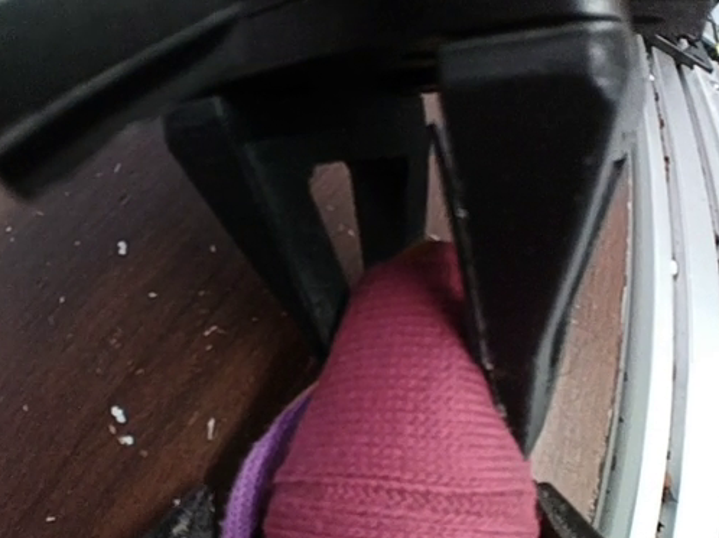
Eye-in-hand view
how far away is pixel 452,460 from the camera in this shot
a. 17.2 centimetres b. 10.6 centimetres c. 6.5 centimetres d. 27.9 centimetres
c
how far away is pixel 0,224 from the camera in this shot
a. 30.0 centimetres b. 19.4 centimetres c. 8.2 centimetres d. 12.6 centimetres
d
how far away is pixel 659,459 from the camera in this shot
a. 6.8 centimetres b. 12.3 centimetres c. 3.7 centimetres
b
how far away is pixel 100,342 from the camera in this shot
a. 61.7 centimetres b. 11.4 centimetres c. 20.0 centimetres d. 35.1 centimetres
b
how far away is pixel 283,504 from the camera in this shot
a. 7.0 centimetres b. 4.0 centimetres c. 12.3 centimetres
a
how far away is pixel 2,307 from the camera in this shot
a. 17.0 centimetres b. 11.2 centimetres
b
